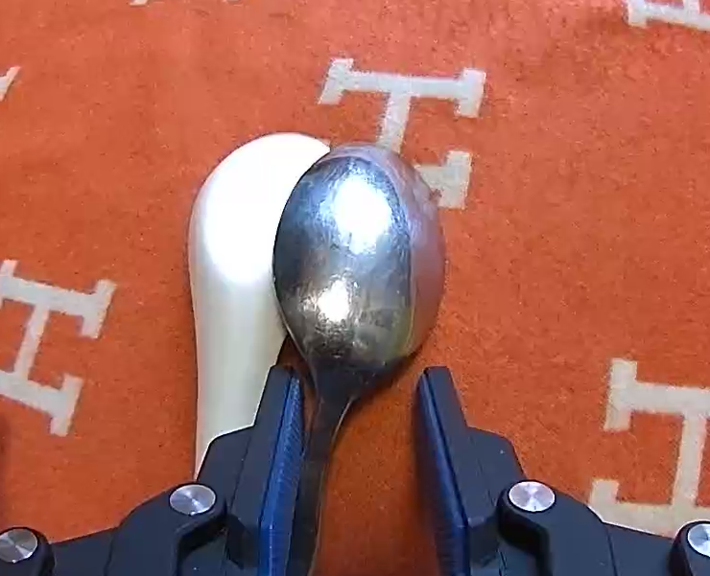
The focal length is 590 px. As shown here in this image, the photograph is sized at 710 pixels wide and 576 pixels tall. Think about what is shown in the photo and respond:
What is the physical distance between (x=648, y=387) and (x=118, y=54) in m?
0.193

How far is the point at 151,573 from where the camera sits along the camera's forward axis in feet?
0.208

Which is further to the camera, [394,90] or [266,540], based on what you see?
[394,90]

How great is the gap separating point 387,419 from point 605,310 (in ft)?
0.188

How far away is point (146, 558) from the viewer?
6.6 cm

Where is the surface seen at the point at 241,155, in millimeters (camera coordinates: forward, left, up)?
(146, 29, 34)

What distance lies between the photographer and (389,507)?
12.4 cm

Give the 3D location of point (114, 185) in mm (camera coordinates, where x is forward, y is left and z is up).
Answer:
(163, 72, 30)

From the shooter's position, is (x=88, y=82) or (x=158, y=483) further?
(x=88, y=82)

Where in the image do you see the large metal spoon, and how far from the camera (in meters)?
(357, 248), 0.123 meters

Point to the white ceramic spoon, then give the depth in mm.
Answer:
(230,277), 128 mm

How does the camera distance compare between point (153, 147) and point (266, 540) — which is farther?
point (153, 147)

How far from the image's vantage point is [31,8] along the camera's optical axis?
20.4cm

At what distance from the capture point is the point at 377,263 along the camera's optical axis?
0.403 feet

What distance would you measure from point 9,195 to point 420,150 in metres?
0.134

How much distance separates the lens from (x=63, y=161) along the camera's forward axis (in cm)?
17.0

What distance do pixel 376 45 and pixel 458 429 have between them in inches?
4.67

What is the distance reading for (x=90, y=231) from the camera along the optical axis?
0.524ft

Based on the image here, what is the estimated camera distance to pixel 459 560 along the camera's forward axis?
0.073 metres
